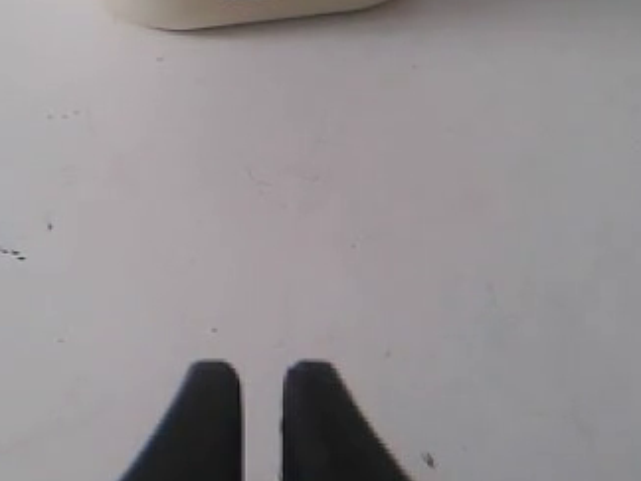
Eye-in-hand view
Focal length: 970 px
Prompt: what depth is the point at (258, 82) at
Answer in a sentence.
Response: Measured from the camera, the point at (258, 82) is 0.39 m away.

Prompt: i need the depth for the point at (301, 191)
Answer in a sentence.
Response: The point at (301, 191) lies at roughly 0.34 m from the camera.

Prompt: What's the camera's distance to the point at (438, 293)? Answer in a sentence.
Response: Looking through the camera, the point at (438, 293) is about 0.31 m away.

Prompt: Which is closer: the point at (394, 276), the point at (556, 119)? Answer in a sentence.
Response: For the point at (394, 276) versus the point at (556, 119), closer to the camera is the point at (394, 276).

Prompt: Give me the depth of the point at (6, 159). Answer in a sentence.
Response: From the viewpoint of this photo, the point at (6, 159) is 0.35 m away.

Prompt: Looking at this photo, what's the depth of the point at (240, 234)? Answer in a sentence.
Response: The estimated depth of the point at (240, 234) from the camera is 0.32 m.

